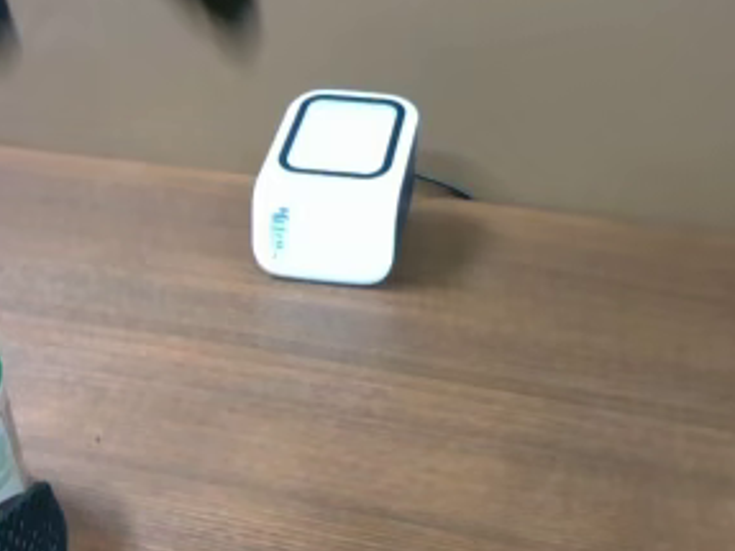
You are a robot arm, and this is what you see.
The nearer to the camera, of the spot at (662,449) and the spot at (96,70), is the spot at (662,449).
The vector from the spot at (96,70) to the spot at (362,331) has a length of 358 mm.
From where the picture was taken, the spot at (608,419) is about 404 mm away.
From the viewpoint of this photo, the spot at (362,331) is 477 mm away.
